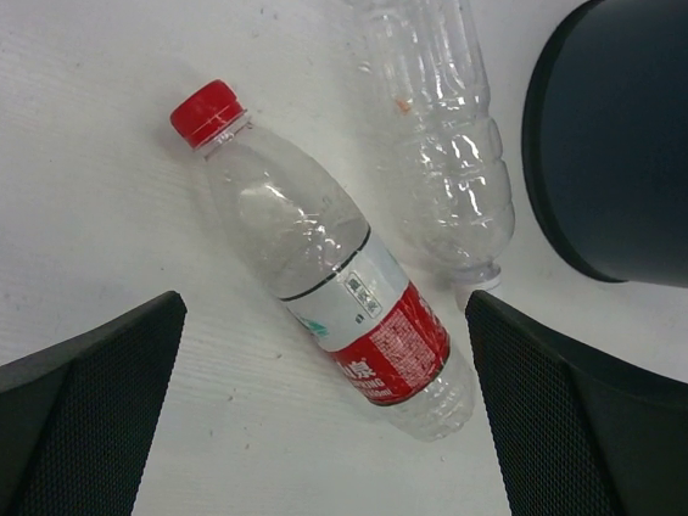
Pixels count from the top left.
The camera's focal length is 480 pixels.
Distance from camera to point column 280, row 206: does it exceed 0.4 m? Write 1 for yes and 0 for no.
0
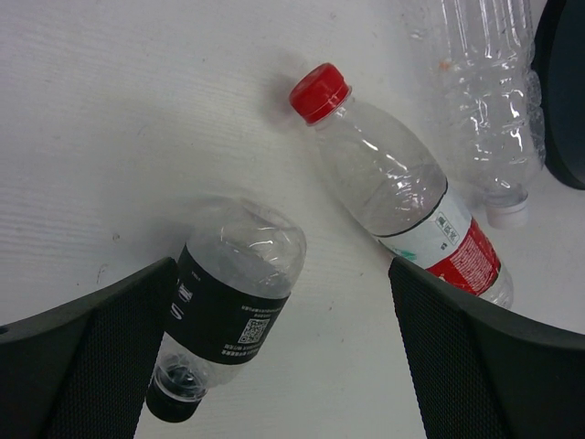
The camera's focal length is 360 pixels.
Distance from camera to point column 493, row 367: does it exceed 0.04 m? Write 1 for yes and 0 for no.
1
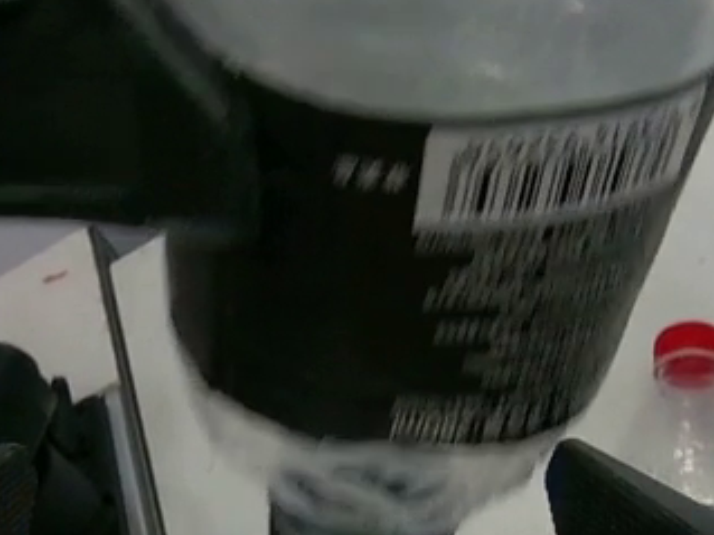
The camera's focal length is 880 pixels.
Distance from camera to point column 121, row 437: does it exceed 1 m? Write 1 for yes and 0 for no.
0
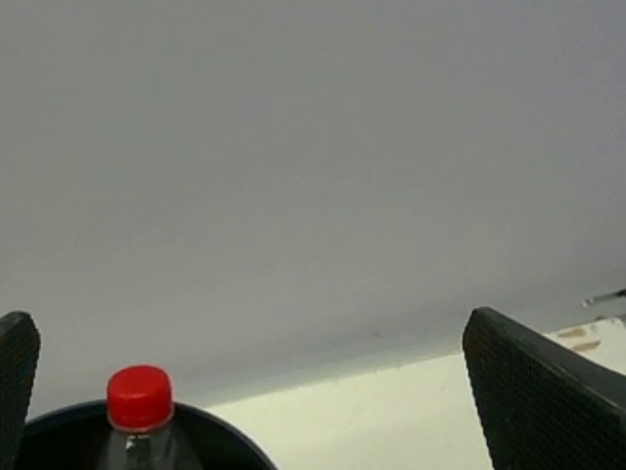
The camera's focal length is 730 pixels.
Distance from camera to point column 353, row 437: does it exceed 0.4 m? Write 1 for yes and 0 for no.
1
